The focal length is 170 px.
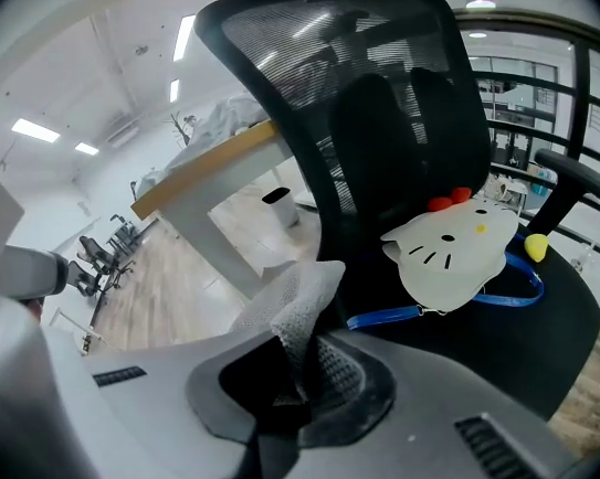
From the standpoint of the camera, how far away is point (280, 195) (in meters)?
1.323

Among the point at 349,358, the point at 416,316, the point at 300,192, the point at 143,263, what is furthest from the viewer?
the point at 143,263

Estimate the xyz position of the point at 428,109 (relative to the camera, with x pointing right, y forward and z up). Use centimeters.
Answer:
(22.2, 20.4, 22.5)

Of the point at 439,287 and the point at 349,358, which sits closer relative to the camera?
the point at 349,358

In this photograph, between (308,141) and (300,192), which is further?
(300,192)

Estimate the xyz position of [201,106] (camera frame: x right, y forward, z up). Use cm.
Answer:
(-249.0, 323.1, 340.3)

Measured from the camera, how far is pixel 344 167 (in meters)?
0.234

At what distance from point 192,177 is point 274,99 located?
0.499 feet

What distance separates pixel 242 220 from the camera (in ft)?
5.998

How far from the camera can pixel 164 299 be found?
4.309 feet

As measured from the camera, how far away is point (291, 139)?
0.688ft

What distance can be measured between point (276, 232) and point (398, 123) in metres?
1.245

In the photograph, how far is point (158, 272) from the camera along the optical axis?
177.8 cm

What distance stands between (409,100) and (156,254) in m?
3.354

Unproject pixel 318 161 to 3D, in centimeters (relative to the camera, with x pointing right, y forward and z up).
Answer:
(2.7, 22.5, 11.1)

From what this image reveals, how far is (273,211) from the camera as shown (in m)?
1.279

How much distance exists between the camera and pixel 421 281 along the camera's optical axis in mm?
228

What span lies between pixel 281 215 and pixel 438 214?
1.113 m

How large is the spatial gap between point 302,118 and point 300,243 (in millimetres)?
1009

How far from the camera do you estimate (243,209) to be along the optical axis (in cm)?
204.3

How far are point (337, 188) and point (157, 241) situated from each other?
3.920m

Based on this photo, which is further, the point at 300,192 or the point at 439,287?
the point at 300,192

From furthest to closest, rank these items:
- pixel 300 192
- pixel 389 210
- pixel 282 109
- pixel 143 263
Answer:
pixel 143 263
pixel 300 192
pixel 389 210
pixel 282 109
